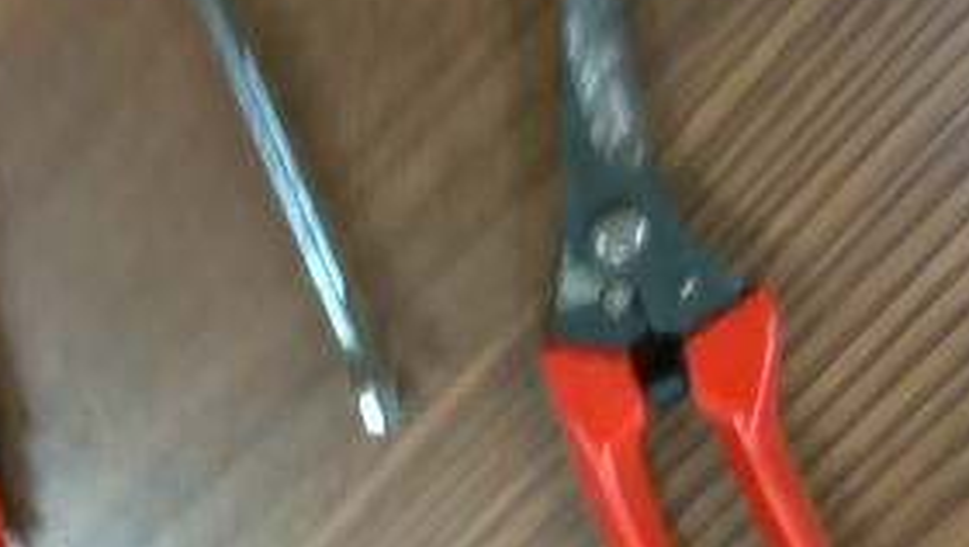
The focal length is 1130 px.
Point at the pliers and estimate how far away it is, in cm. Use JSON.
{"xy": [662, 327], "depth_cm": 23.6}
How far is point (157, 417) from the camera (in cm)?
25.7
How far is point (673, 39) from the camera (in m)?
0.231
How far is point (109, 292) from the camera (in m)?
0.249
